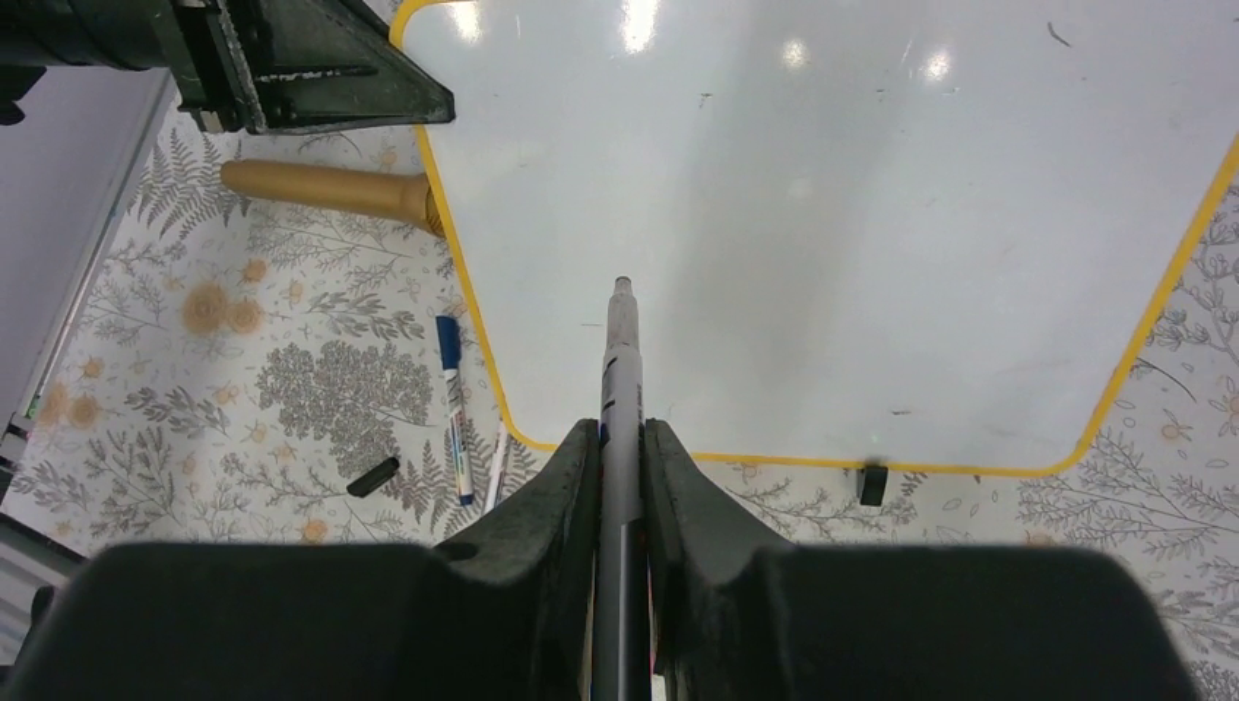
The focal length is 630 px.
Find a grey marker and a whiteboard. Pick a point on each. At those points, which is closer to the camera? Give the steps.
Grey marker: at (621, 609), depth: about 9.8 cm
Whiteboard: at (889, 186), depth: about 27.8 cm
Compare the depths: 9.8 < 27.8
Closer: grey marker
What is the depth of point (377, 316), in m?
0.495
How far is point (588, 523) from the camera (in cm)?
10.0
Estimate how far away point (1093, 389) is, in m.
0.325
